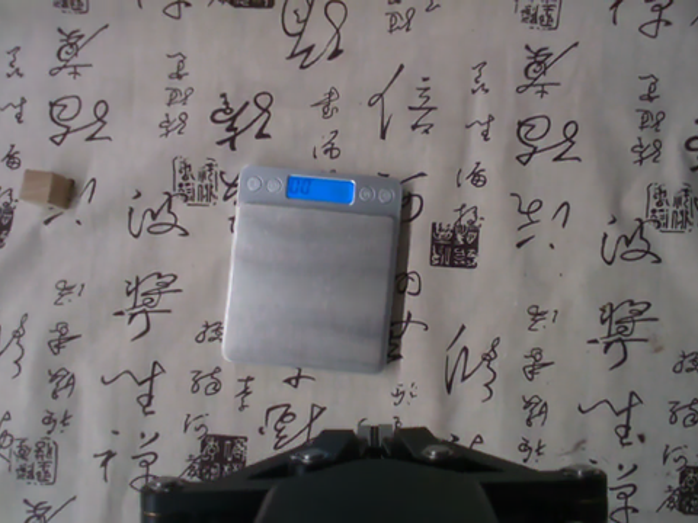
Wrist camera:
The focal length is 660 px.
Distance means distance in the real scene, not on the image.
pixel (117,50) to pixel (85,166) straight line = 78 millimetres
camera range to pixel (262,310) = 415 millimetres
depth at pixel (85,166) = 433 millimetres
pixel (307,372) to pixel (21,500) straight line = 198 millimetres
